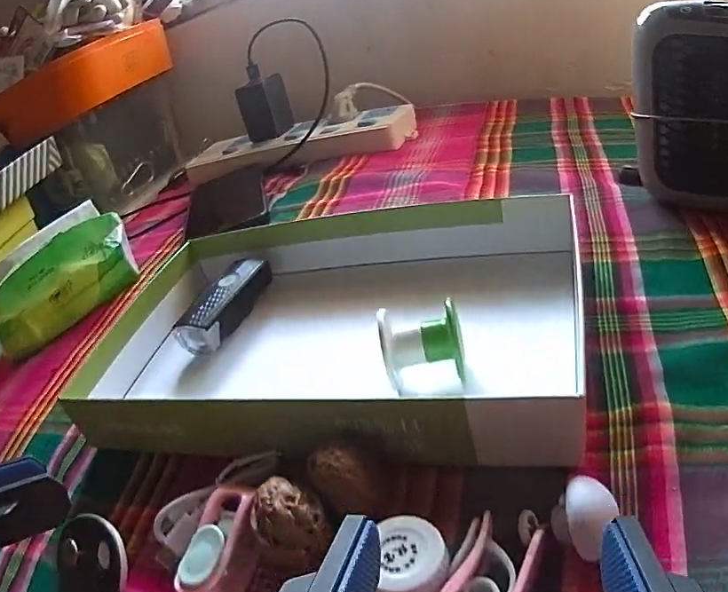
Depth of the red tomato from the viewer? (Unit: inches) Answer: Not found
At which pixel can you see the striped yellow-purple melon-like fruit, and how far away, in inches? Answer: Not visible
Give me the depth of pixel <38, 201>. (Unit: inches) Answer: 24.9
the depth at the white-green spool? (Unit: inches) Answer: 8.9
